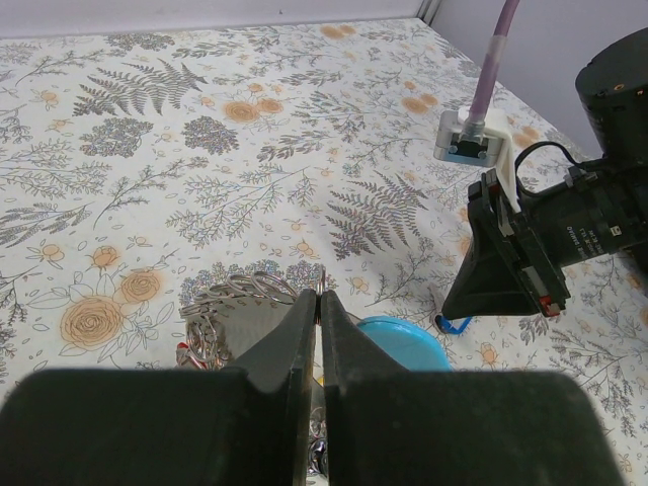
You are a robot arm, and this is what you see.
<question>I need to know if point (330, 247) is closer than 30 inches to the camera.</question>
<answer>yes</answer>
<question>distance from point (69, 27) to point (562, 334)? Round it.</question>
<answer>26 inches</answer>
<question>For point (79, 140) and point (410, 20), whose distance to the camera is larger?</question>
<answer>point (410, 20)</answer>
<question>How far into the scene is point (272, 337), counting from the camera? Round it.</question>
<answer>4 inches</answer>
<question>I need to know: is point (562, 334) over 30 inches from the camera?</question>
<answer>no</answer>
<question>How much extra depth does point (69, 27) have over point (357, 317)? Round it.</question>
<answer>5 inches</answer>
